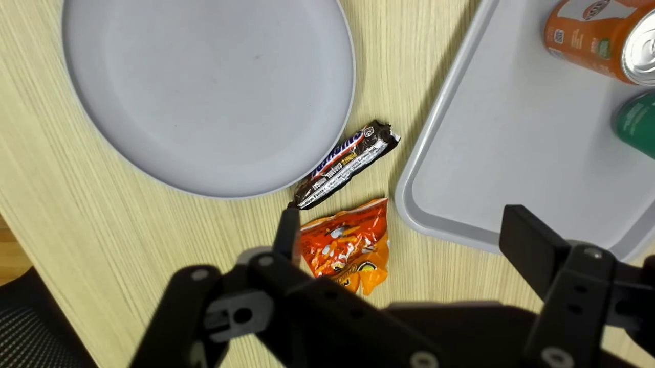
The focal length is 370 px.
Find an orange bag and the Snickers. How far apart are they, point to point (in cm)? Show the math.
Orange bag: at (353, 242), depth ≈ 40.2 cm
Snickers: at (348, 166), depth ≈ 37.9 cm
Offset across the image ≈ 8.2 cm
Depth offset = 40.2 - 37.9 = 2.3 cm
Distance = √(offset across the image² + depth offset²) = √(8.2² + 2.3²) = 8.5 cm
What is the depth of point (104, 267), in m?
0.474
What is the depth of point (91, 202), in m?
0.427
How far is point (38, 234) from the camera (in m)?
0.450
